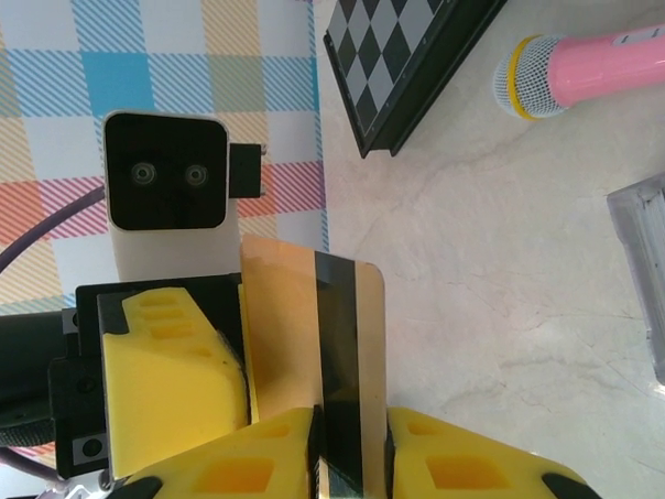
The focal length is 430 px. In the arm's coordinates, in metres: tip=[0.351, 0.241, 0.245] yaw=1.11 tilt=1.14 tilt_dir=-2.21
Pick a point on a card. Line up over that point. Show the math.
Card: pixel (293, 319)
Going straight down, the gripper lands at: (349, 429)
Gap right in the image ≈ -0.015 m
Gap up in the image ≈ 0.021 m
Image right, in the arm's axes = (cos(yaw), sin(yaw)) = (cos(1.11), sin(1.11)) = (0.445, 0.896)
Image up, in the arm's axes = (-sin(yaw), cos(yaw)) = (-0.896, 0.445)
Move = gap right × image right + gap up × image up = -0.015 × (0.445, 0.896) + 0.021 × (-0.896, 0.445) = (-0.025, -0.004) m
New position = tip + move = (0.351, 0.241) + (-0.025, -0.004) = (0.326, 0.237) m
Distance to move = √((-0.025)² + (-0.004)²) = 0.025 m
Lined up before moving (within 0.02 m)? 0.025 ≥ 0.02, so no
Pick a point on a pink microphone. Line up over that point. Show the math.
Pink microphone: pixel (612, 72)
Going straight down, the gripper lands at: (349, 429)
Gap right in the image ≈ -0.097 m (as if seen from straight overhead; perspective puts the point's pixel right of the landing spot)
Gap up in the image ≈ 0.092 m
Image right, in the arm's axes = (cos(yaw), sin(yaw)) = (cos(1.11), sin(1.11)) = (0.445, 0.896)
Image up, in the arm's axes = (-sin(yaw), cos(yaw)) = (-0.896, 0.445)
Move = gap right × image right + gap up × image up = -0.097 × (0.445, 0.896) + 0.092 × (-0.896, 0.445) = (-0.126, -0.046) m
New position = tip + move = (0.351, 0.241) + (-0.126, -0.046) = (0.225, 0.195) m
Distance to move = √((-0.126)² + (-0.046)²) = 0.134 m
Lined up before moving (within 0.02 m)? 0.134 ≥ 0.02, so no
